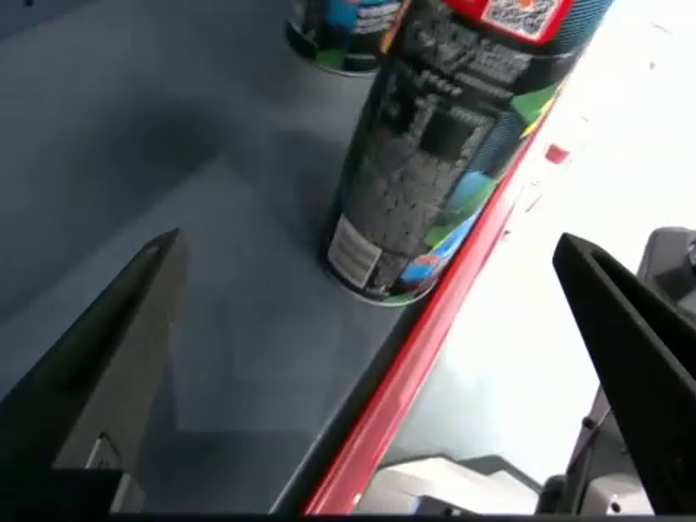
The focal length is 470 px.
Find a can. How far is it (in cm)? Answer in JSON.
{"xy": [482, 52], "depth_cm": 12.7}
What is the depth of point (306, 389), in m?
0.203
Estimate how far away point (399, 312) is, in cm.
24.3
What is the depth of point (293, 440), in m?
0.190
